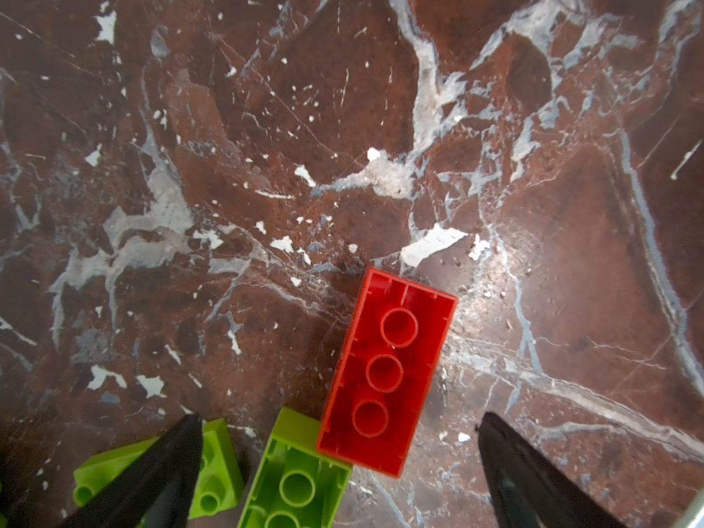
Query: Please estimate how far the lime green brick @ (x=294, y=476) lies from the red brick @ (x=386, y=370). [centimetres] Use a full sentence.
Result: Between the lime green brick @ (x=294, y=476) and the red brick @ (x=386, y=370), the distance is 5.2 centimeters.
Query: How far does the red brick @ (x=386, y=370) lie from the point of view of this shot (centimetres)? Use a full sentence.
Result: The red brick @ (x=386, y=370) is at a depth of 10.7 centimeters.
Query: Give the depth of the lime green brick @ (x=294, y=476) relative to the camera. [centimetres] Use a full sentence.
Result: Seen from the camera, the lime green brick @ (x=294, y=476) lies at a depth of 11.1 centimeters.
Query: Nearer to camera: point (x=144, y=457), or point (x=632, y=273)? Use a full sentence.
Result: Between point (x=144, y=457) and point (x=632, y=273), the one that comes first in depth is point (x=144, y=457).
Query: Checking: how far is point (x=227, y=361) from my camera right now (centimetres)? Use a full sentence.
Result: From where the picture was taken, point (x=227, y=361) is about 12.6 centimeters away.
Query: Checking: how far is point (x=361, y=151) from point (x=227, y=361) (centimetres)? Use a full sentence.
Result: Between point (x=361, y=151) and point (x=227, y=361), the distance is 10.1 centimeters.
